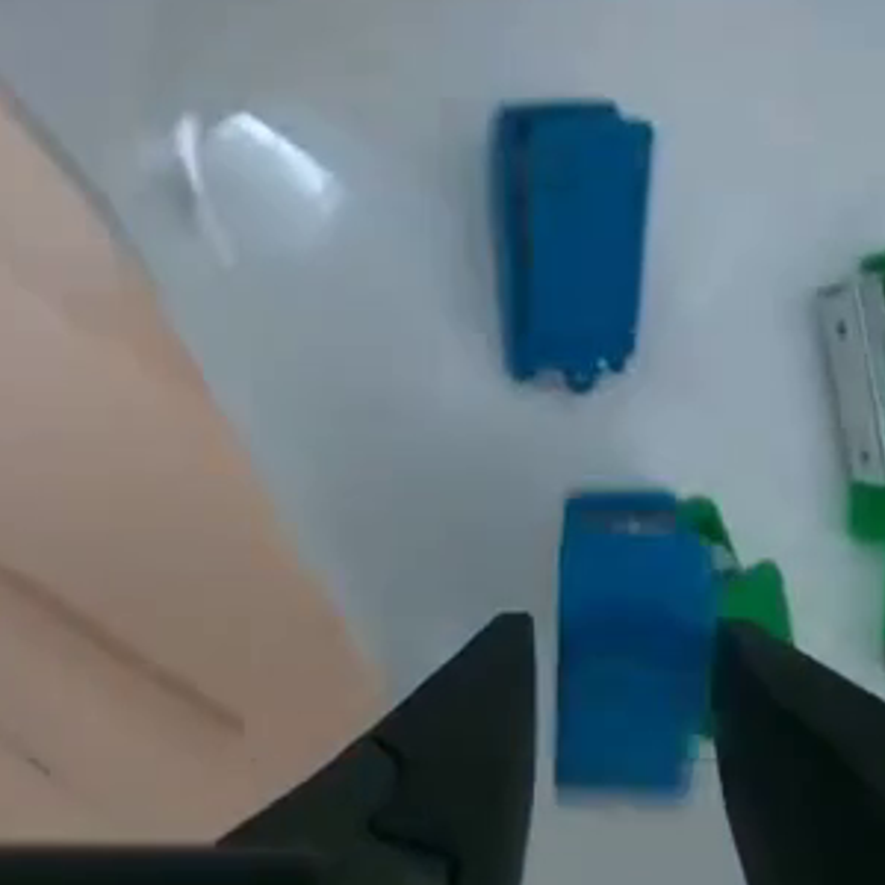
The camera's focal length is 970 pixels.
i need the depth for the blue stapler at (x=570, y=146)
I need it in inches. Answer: I'd say 5.1in.
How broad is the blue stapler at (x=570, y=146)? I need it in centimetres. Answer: 2.1cm
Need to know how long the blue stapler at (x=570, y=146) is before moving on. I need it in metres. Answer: I'd say 0.040m.
